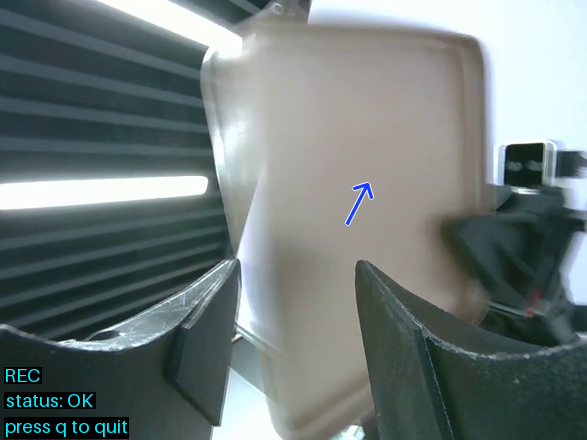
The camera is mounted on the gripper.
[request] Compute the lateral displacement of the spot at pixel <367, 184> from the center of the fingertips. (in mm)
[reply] Right by 34 millimeters.
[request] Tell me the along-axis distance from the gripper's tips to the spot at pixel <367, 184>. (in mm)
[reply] Around 46 millimeters.
